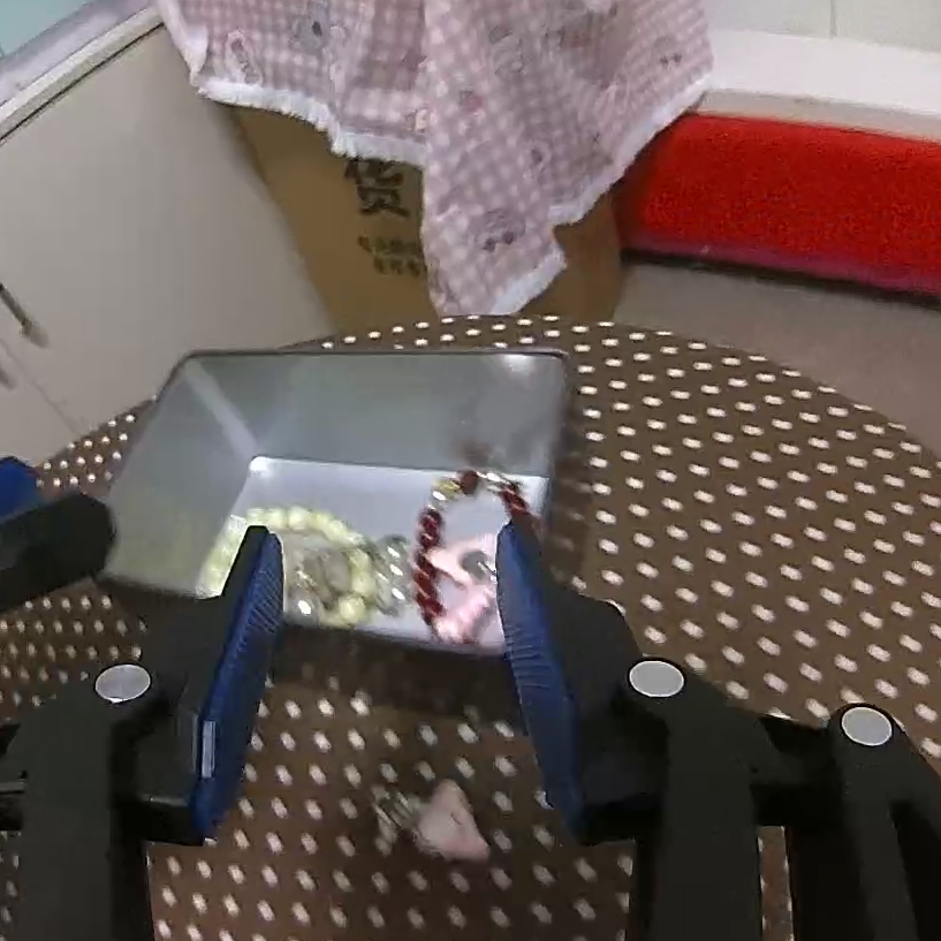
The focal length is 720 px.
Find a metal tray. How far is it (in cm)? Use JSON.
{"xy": [351, 435], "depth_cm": 26.7}
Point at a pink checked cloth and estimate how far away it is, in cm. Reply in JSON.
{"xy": [480, 4], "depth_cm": 69.6}
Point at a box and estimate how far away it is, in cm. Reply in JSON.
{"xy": [351, 212], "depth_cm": 106.3}
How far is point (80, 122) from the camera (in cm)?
83.1
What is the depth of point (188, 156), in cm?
98.2
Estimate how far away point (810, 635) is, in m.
0.180
